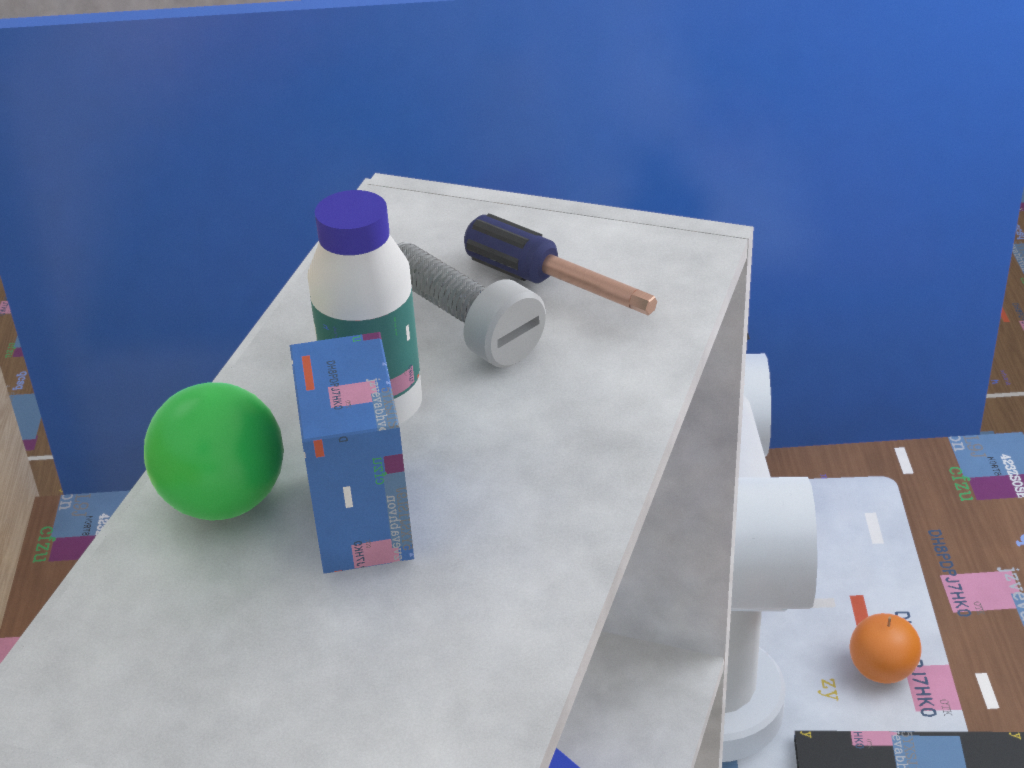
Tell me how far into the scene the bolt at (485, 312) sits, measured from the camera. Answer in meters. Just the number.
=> 0.734
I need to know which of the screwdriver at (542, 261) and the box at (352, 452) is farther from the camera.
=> screwdriver
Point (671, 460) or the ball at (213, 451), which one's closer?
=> ball at (213, 451)
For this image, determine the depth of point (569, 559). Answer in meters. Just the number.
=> 0.656
